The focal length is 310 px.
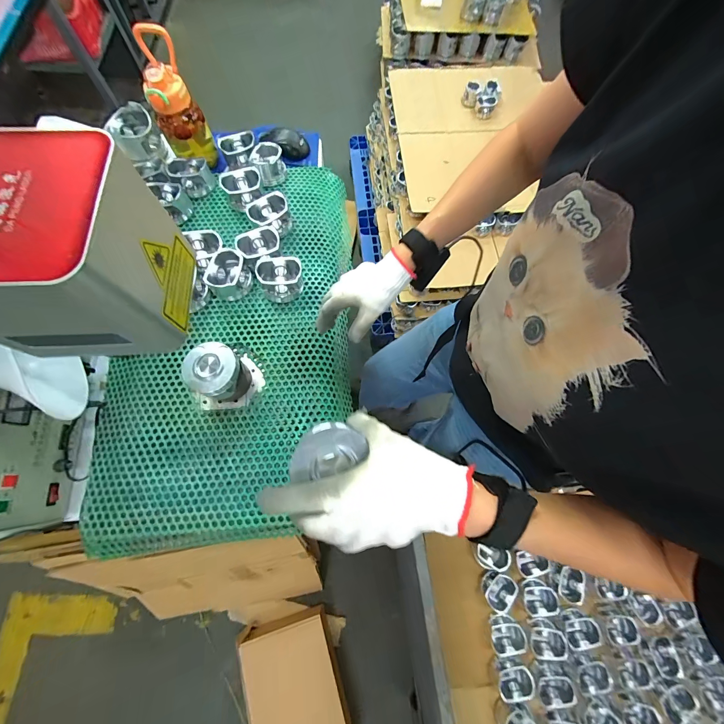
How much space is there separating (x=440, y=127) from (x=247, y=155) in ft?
2.965

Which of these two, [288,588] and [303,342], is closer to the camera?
[303,342]

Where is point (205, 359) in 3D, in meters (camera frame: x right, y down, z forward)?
(-0.223, -0.003, 0.441)

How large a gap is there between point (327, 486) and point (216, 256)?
460mm

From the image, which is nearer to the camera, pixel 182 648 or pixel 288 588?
pixel 288 588

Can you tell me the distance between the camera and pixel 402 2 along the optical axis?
1.673 metres

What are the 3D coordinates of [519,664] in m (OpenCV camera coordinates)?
(0.328, 0.630, 0.647)

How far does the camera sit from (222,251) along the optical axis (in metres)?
0.540

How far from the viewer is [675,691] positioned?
2.155 feet

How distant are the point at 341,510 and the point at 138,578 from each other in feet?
2.863

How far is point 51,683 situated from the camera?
1.487m

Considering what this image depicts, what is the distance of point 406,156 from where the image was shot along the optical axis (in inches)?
45.07

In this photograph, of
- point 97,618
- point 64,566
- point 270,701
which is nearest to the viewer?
point 64,566

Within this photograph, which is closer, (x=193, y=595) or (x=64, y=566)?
(x=64, y=566)

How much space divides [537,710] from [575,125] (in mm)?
989

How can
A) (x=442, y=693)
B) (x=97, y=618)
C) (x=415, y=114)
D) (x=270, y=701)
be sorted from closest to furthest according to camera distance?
(x=442, y=693) < (x=270, y=701) < (x=97, y=618) < (x=415, y=114)

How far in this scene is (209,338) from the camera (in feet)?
1.730

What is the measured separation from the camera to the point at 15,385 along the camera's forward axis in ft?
1.083

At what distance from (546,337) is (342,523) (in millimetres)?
200

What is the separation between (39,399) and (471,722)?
3.181 ft

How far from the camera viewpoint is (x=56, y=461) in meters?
0.446

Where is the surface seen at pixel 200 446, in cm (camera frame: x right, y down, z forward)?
(-24.5, 12.9, 47.1)

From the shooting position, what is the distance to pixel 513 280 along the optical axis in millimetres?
226
